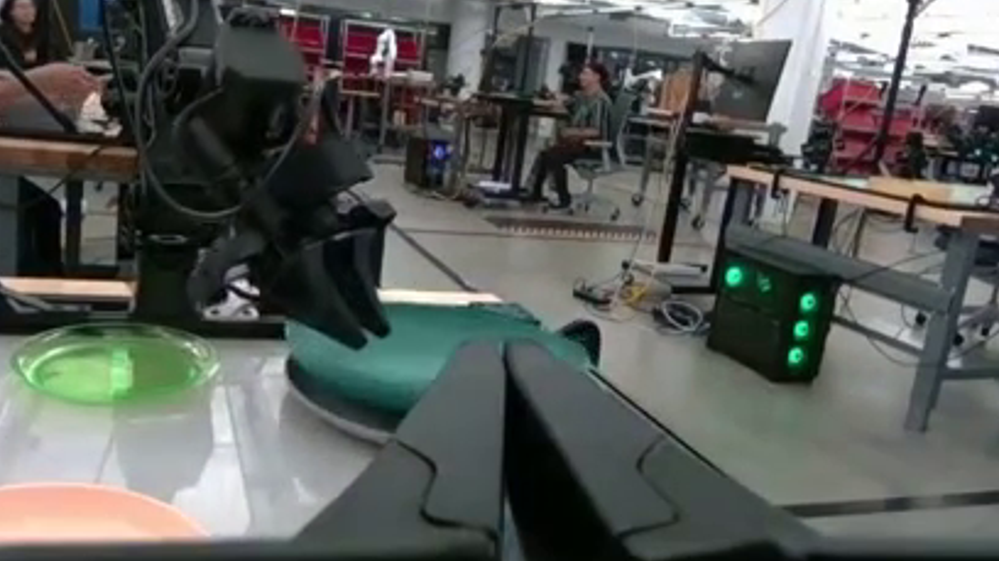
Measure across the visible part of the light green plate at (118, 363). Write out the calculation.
Actual span ≈ 15.5 cm
Edges: (15, 363), (216, 363)
Span in pixels = 216 - 15 = 201 px
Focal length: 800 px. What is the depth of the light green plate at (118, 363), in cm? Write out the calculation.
Depth = focal length · actual span / span in pixels = 800 · 15.5 / 201 = 61.7 cm
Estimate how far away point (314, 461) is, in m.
0.543
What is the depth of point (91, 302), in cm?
77.8
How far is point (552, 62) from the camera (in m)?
5.802
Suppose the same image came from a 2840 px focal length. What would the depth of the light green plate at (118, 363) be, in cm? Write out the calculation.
Depth = focal length · actual span / span in pixels = 2840 · 15.5 / 201 = 219.0 cm
